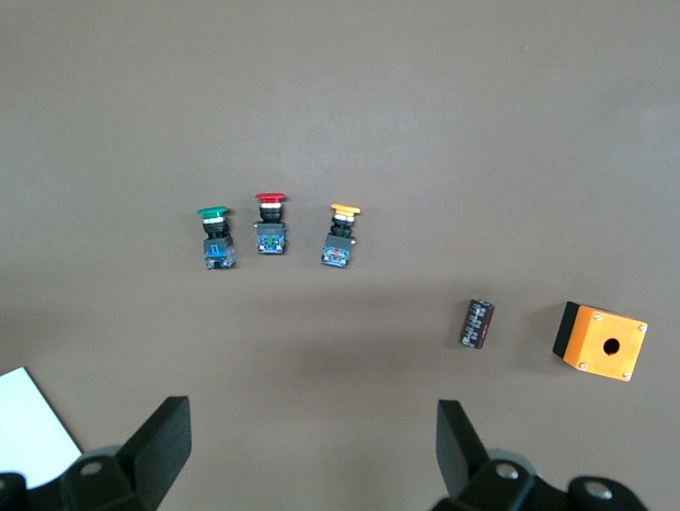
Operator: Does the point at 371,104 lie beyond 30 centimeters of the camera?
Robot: yes
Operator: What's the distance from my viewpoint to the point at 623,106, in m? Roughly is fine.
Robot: about 0.54 meters
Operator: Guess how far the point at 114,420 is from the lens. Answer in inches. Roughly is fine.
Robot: about 24 inches
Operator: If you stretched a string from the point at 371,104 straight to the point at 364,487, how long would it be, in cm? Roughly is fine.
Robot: about 54 centimeters
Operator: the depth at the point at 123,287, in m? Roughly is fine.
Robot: about 0.59 meters
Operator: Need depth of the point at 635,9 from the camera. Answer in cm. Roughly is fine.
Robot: about 53 centimeters
